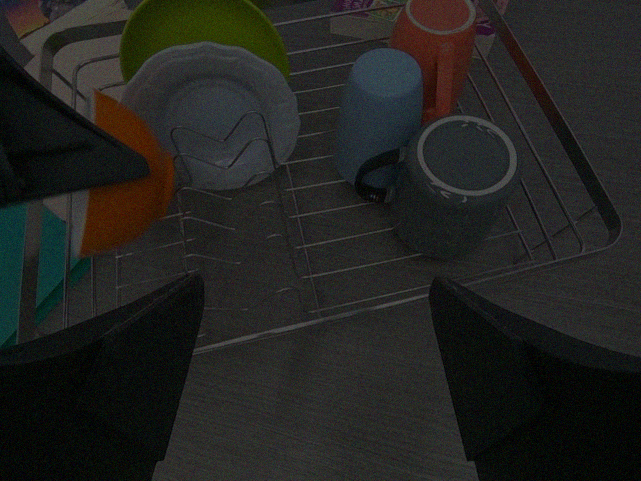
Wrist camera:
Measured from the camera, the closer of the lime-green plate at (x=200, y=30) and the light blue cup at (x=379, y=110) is the light blue cup.
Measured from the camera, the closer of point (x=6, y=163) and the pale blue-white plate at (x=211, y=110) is point (x=6, y=163).
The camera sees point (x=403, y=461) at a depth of 12.1 in.
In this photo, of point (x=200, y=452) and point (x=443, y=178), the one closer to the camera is point (x=443, y=178).
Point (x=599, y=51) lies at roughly 17.9 in from the camera.
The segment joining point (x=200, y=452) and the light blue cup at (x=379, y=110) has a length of 12.1 in.
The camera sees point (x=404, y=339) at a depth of 13.5 in.
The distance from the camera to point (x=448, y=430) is 12.3 in.
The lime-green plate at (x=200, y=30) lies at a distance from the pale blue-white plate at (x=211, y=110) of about 3.0 in.
